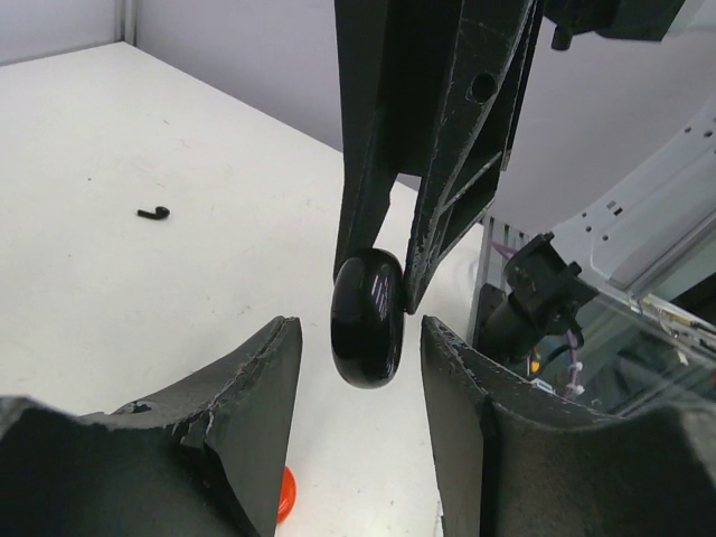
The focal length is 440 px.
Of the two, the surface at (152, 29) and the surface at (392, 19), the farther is the surface at (152, 29).
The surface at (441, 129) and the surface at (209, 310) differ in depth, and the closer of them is the surface at (441, 129).
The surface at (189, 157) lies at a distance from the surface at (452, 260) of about thirty-nine centimetres.
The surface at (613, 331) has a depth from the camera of sixty-nine centimetres.
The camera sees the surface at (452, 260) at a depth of sixty-four centimetres.
